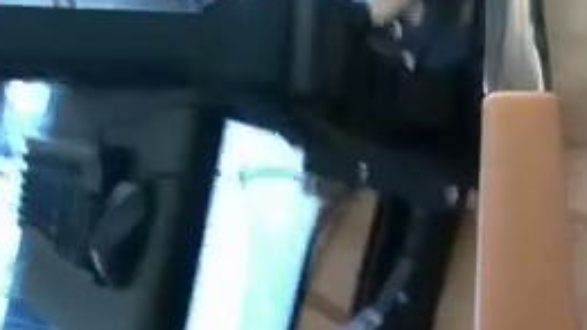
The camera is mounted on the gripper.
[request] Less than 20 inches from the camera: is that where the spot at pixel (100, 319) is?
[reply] No.
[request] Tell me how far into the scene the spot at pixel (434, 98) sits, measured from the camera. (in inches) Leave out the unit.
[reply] 18.4
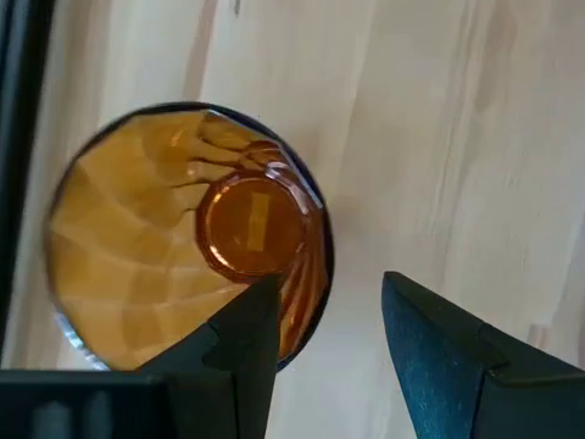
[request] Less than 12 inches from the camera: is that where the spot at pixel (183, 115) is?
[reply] Yes.
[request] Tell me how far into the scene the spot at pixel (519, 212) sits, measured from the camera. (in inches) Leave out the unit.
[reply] 8.5
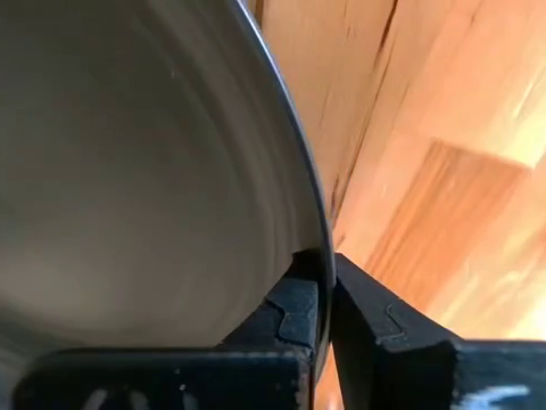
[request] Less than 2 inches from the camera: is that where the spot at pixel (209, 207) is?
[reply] No.
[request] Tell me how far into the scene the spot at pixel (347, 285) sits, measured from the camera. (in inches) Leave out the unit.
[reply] 3.2
